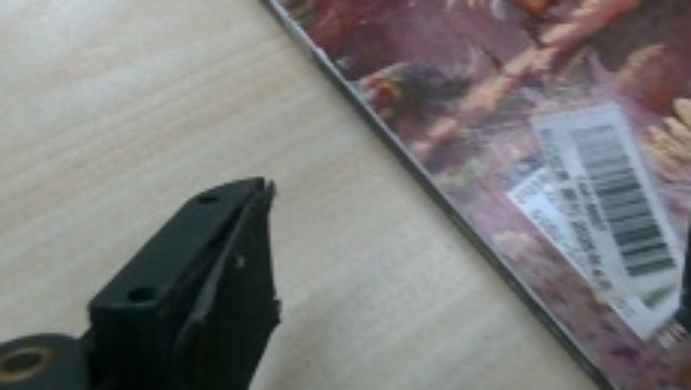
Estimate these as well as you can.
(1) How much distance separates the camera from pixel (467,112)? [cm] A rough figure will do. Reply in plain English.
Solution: Depth: 14 cm.
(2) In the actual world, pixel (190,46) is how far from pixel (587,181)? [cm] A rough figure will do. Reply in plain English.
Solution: About 9 cm.
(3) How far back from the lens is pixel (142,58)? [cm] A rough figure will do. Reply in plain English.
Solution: 16 cm from the camera.
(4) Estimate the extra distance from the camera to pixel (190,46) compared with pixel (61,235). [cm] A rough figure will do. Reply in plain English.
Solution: 2 cm behind.
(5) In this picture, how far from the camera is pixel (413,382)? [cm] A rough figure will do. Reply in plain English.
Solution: About 12 cm.
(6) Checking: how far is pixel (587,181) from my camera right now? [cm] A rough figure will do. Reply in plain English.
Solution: Somewhere near 13 cm.
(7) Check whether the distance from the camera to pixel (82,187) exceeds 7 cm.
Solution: Yes
